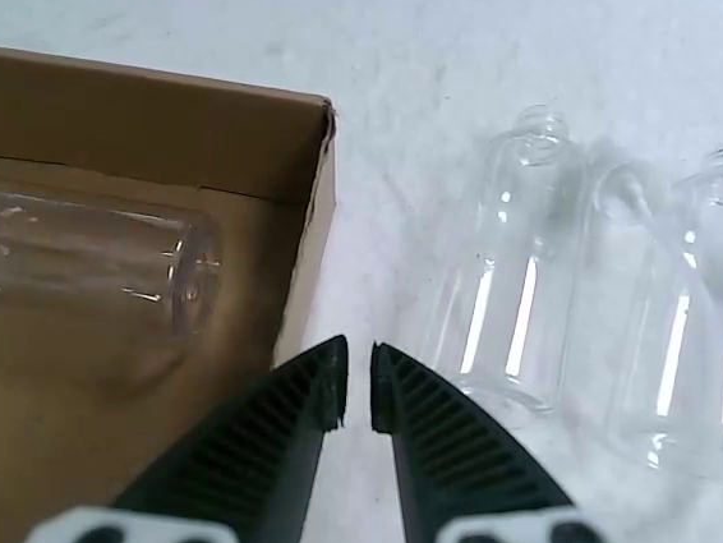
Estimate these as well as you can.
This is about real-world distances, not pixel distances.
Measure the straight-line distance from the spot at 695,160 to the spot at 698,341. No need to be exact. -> Measured point to point, the spot at 695,160 and the spot at 698,341 are 8 cm apart.
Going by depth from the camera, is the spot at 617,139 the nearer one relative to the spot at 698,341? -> Nope.
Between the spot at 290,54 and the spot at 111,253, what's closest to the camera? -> Between the spot at 290,54 and the spot at 111,253, the lens is nearest to the spot at 111,253.
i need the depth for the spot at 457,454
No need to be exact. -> From where the picture was taken, the spot at 457,454 is about 9 cm away.
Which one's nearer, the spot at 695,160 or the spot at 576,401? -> Of the spot at 695,160 and the spot at 576,401, the shallower in depth is the spot at 576,401.
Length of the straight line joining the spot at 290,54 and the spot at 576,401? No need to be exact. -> The distance of the spot at 290,54 from the spot at 576,401 is about 18 cm.
